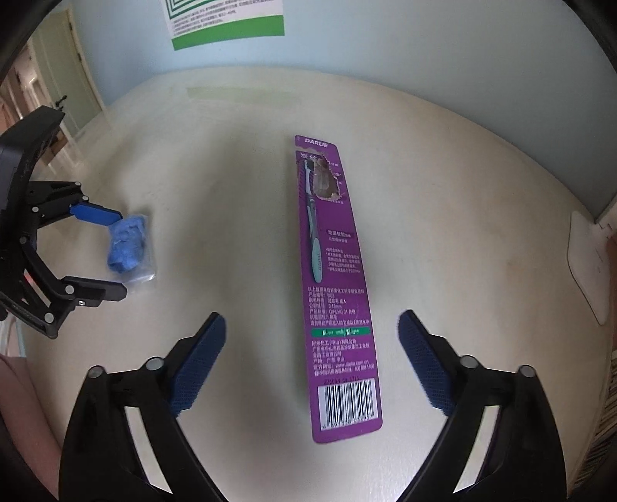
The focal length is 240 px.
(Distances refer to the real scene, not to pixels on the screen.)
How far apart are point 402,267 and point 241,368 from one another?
11.7 cm

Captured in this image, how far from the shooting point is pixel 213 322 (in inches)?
3.83

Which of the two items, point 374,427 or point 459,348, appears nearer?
point 374,427

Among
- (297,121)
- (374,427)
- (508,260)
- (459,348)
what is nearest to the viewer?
(374,427)

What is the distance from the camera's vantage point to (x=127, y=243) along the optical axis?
5.77 inches

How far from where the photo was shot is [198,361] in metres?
0.078

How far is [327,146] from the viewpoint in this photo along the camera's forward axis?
0.193 metres

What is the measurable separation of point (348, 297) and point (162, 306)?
125 mm

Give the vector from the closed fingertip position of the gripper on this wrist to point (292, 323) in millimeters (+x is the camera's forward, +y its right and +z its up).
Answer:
(3, -12, -5)

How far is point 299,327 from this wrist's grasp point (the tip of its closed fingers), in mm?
10

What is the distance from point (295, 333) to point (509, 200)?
0.241 m

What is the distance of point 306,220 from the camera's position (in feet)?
0.476

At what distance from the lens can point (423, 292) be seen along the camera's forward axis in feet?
0.450

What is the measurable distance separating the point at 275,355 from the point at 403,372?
73mm

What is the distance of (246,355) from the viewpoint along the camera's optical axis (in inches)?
4.84

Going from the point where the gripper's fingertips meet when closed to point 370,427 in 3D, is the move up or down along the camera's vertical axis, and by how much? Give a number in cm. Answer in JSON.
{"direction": "down", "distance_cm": 5.5}

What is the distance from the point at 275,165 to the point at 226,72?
408 millimetres

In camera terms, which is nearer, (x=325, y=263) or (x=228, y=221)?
(x=325, y=263)

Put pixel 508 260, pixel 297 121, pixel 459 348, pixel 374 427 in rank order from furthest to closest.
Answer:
pixel 297 121
pixel 508 260
pixel 459 348
pixel 374 427

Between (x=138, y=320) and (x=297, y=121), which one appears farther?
(x=297, y=121)

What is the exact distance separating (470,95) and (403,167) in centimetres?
23.0

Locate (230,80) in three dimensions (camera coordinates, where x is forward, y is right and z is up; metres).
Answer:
(0.355, -0.161, 0.337)

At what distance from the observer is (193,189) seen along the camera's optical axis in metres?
0.194

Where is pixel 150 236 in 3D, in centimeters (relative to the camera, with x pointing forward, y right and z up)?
(16.9, -13.9, 1.3)

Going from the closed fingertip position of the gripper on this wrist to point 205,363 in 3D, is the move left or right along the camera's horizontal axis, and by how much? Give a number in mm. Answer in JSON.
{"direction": "left", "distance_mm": 45}

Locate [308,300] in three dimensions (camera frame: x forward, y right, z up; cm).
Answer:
(12.1, -0.2, -2.5)

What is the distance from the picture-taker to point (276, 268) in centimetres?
15.0
